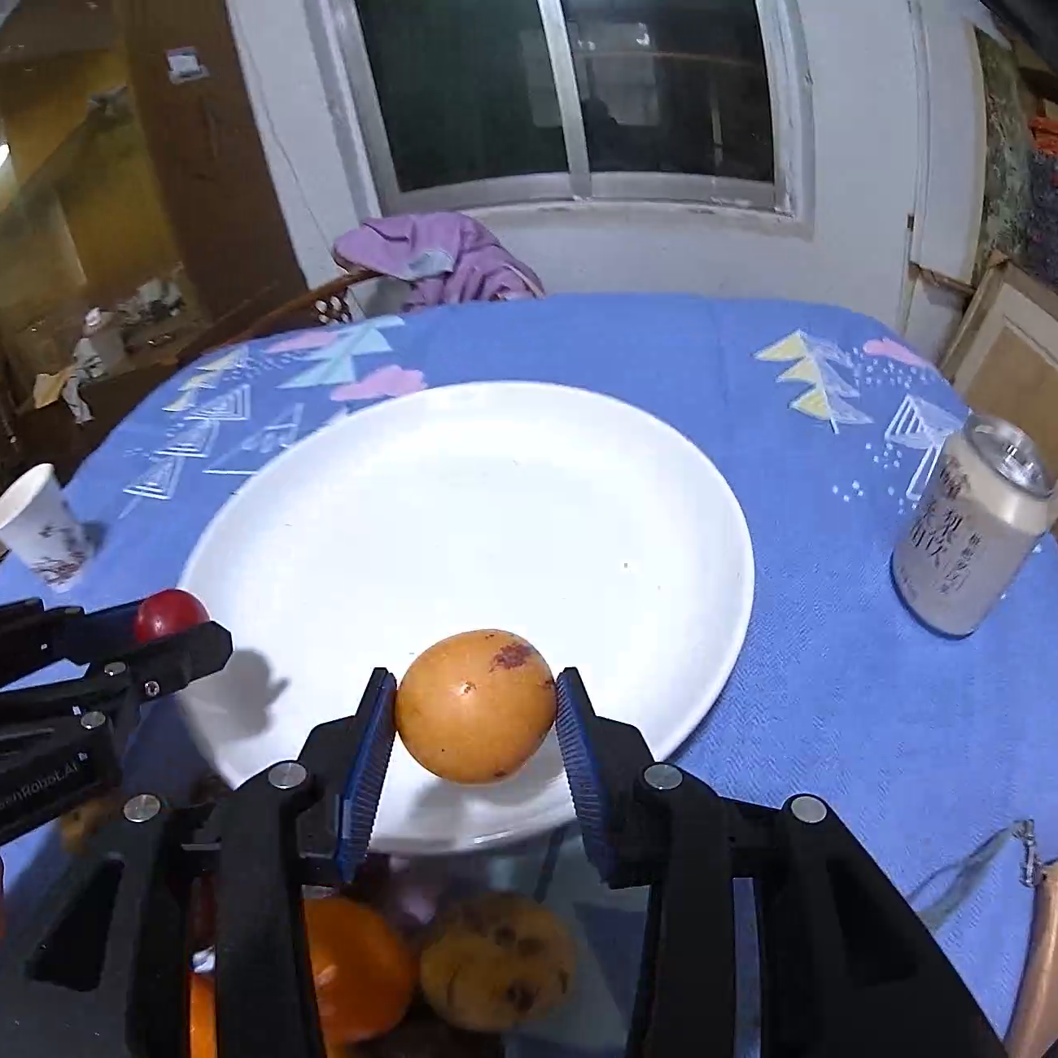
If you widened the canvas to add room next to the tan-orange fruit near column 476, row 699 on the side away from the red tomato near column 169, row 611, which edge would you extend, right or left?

Right.

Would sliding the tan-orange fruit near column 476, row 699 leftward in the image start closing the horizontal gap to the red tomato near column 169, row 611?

Yes.

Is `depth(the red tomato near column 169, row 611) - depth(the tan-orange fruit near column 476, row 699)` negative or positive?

Positive.

